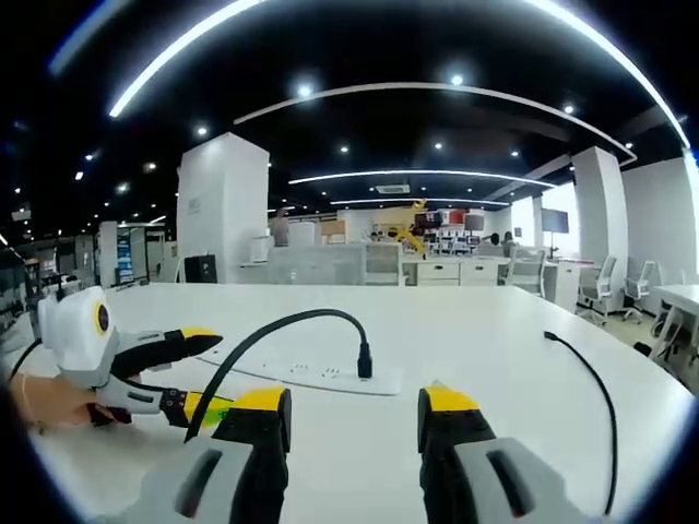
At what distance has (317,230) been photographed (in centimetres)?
243.8

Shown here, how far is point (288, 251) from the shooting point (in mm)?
992

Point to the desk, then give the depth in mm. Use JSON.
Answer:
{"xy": [482, 338], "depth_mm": 342}

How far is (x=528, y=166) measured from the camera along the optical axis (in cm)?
356.9

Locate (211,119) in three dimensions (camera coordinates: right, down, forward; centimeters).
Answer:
(-206.1, -231.7, 229.8)

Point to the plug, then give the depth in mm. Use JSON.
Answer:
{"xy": [365, 359], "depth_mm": 248}

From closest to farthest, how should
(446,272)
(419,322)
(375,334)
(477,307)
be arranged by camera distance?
(375,334) → (419,322) → (477,307) → (446,272)

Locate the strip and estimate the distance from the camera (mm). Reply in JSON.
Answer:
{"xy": [311, 374], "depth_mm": 265}

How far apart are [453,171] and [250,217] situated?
14.235 ft

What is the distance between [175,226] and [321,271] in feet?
10.58

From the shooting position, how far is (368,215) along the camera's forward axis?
5432 mm

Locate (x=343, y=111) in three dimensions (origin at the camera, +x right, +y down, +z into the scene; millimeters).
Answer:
(-130, -2404, 2710)

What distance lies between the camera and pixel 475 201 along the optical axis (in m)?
5.41

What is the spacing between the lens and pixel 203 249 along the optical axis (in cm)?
257.9

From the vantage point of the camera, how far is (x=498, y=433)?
5.39 inches

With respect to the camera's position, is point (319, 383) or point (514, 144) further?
point (514, 144)

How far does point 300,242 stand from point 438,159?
12.114 ft

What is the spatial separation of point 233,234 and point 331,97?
7.337ft

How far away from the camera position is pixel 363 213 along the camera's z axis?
5.45 metres

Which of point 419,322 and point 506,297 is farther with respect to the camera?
point 506,297
